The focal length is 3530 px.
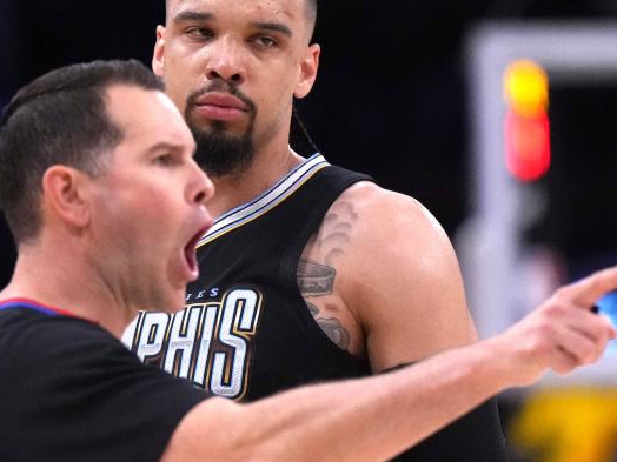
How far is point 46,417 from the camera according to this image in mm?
5244

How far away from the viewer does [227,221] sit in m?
7.05

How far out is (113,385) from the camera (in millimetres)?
5251

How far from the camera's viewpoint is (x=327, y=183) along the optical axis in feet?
22.9

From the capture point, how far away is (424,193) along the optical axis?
29.5m

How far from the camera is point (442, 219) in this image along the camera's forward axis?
28790 mm

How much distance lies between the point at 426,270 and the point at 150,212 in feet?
3.55

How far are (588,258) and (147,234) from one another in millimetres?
23329

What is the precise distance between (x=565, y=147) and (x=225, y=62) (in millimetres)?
24663

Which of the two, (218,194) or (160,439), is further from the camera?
(218,194)

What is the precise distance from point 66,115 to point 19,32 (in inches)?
947

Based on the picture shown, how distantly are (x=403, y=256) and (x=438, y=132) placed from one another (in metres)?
24.8

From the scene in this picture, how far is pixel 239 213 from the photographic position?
7038mm

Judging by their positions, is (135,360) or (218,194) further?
(218,194)

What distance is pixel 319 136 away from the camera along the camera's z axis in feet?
98.3

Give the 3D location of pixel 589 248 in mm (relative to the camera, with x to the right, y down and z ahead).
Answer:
(2374, 149, 29918)

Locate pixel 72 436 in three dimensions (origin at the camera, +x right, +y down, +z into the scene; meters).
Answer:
(-0.35, 0.30, 5.21)

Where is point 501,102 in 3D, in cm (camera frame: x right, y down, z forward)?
(100, -67, 1840)

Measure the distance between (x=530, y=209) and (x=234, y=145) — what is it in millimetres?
13902

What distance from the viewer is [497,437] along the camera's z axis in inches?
267

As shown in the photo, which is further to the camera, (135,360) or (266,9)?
(266,9)
